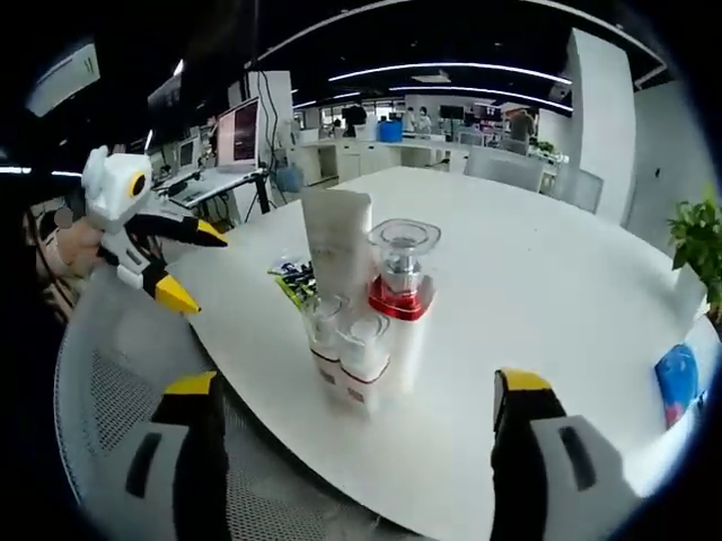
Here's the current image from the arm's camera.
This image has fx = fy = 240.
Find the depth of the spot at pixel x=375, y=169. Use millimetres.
2716mm
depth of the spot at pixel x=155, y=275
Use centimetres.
16.5cm
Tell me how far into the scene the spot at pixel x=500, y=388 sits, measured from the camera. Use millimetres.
82mm
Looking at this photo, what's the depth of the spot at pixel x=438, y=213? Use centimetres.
57.9cm
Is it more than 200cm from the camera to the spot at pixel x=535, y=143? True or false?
true
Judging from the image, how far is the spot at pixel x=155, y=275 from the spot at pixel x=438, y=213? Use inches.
23.4in
